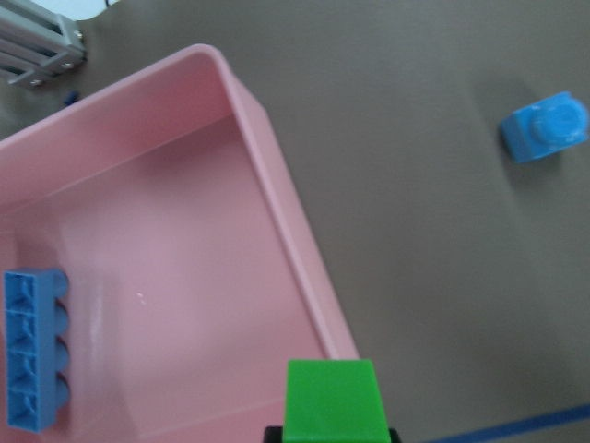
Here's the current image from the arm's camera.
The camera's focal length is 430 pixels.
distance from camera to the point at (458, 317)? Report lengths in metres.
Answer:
Roughly 0.304 m
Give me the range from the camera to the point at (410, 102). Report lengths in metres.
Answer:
Roughly 0.303 m
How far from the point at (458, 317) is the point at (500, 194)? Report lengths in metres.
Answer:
Roughly 0.092 m
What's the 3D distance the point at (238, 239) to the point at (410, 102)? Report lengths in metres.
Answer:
Roughly 0.163 m
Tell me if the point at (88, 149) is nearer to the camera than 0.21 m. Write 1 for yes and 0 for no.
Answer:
0
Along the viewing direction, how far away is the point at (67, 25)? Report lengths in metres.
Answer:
Roughly 0.330 m
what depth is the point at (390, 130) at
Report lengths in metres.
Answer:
Roughly 0.307 m
